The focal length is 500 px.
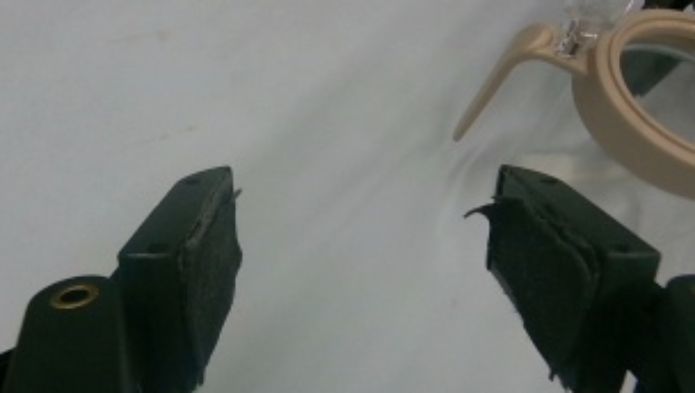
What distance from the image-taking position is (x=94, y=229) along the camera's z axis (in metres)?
0.218

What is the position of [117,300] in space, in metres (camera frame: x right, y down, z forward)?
(-0.033, 0.015, 0.069)

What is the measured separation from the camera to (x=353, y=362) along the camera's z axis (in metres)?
0.204

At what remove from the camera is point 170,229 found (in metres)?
0.080

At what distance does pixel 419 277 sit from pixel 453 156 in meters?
0.075

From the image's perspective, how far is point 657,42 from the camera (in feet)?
0.669

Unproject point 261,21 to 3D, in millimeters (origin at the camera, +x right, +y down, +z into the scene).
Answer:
(-52, -106, 302)

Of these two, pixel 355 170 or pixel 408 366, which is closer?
pixel 408 366

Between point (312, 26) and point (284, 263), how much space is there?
15.9cm

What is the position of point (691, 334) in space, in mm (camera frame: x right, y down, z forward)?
(43, 17, 63)

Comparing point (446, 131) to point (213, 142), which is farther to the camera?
point (446, 131)

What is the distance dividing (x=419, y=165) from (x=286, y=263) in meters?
0.089

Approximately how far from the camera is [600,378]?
0.257 ft

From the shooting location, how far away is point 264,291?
0.704 ft

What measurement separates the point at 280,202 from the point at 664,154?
0.509 ft

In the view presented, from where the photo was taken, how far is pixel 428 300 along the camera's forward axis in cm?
22.4

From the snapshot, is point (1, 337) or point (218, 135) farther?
point (218, 135)

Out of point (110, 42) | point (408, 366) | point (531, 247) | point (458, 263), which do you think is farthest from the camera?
point (110, 42)

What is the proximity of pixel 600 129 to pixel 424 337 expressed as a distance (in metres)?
0.108

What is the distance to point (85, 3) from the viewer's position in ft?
0.953

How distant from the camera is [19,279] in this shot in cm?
20.1

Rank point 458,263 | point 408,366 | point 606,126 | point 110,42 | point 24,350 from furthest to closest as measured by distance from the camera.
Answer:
point 110,42
point 458,263
point 408,366
point 606,126
point 24,350

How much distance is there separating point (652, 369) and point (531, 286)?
0.024 metres
